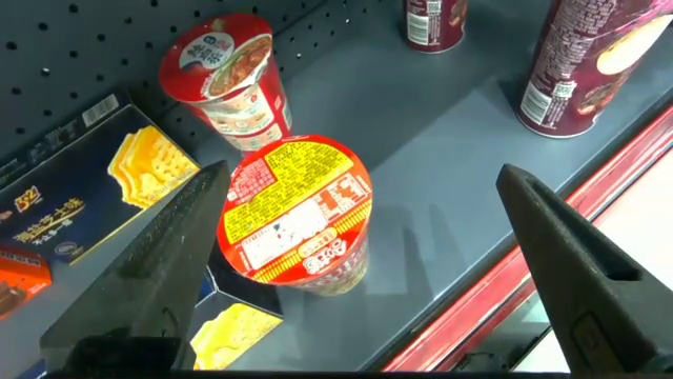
depth of the point at (279,304)
A. 11.0 inches B. 5.6 inches C. 7.8 inches D. 4.0 inches
A. 11.0 inches
depth of the point at (429,173)
A. 12.3 inches B. 8.6 inches
A. 12.3 inches
depth of the point at (83,198)
A. 12.0 inches B. 27.6 inches C. 41.8 inches D. 18.2 inches
A. 12.0 inches
depth of the point at (301,196)
A. 3.7 inches B. 5.5 inches C. 11.9 inches D. 8.1 inches
D. 8.1 inches
depth of the point at (588,250)
A. 3.4 inches B. 2.1 inches
A. 3.4 inches
depth of the point at (552,44)
A. 37.3 inches B. 9.5 inches C. 74.1 inches D. 18.8 inches
B. 9.5 inches
